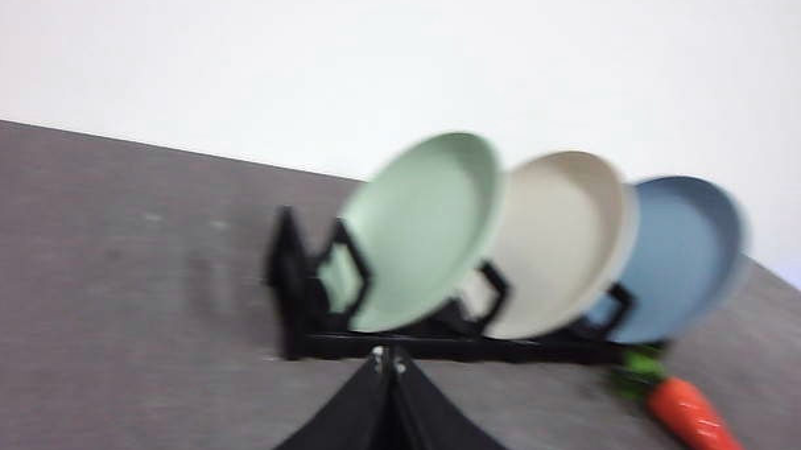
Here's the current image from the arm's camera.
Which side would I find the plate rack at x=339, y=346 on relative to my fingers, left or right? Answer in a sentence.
The lateral correction needed for the plate rack at x=339, y=346 is to the left.
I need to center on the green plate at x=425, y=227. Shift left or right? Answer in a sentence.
Aligning the TCP with the green plate at x=425, y=227 requires a shift to the right.
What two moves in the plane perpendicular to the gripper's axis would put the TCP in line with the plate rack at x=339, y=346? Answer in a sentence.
The sideways and vertical offset from the gripper's axis to the plate rack at x=339, y=346 is 0.041 metres to the left and 0.179 metres down.
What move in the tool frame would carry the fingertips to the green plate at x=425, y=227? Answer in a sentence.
The hand-frame displacement from the fingertips to the green plate at x=425, y=227 is 0.033 metres to the right, 0.100 metres down and 0.396 metres forward.
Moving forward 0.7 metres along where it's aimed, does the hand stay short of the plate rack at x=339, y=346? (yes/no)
no
